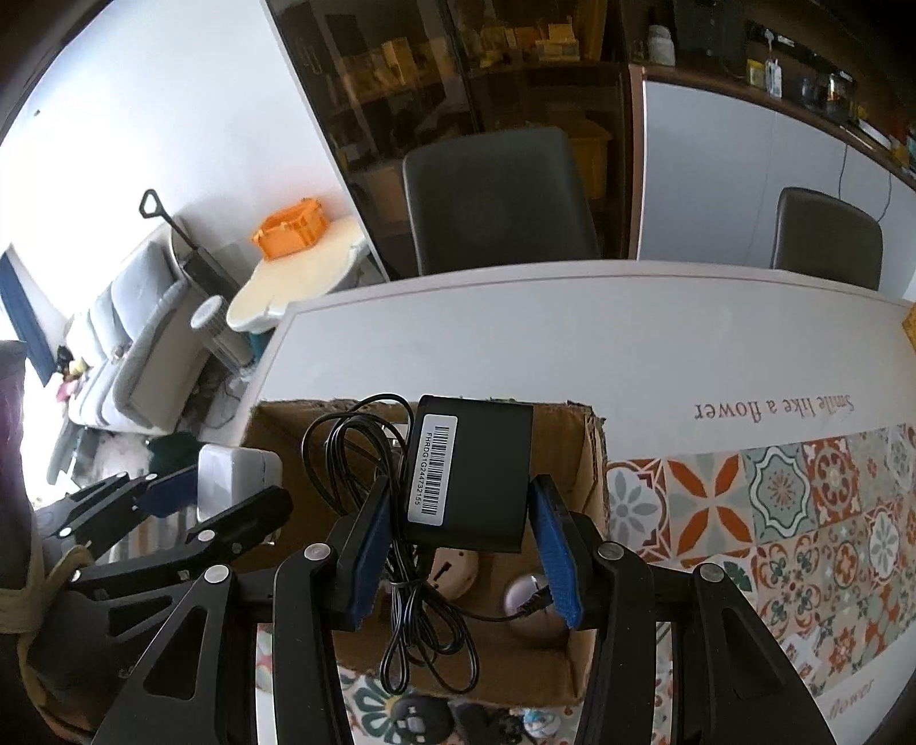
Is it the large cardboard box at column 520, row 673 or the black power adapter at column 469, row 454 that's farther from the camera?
the large cardboard box

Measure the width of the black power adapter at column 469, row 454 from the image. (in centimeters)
3.9 centimeters

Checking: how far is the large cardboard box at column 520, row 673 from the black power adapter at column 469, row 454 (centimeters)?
16.2 centimeters

